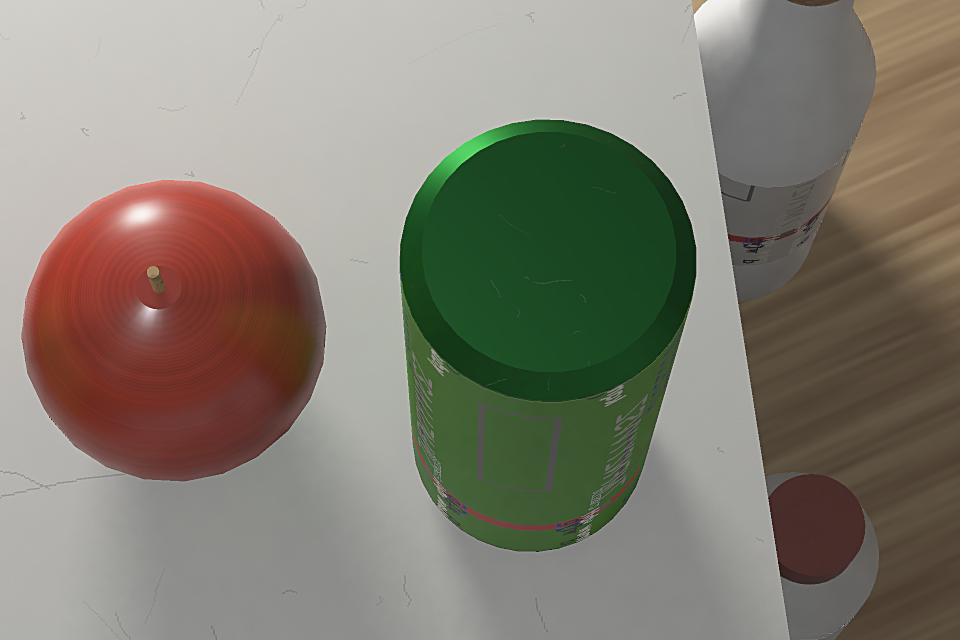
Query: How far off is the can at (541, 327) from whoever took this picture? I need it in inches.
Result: Approximately 16.9 in
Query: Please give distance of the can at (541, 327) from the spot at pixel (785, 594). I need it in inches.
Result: Approximately 12.5 in
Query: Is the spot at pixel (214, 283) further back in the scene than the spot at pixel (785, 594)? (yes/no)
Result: No
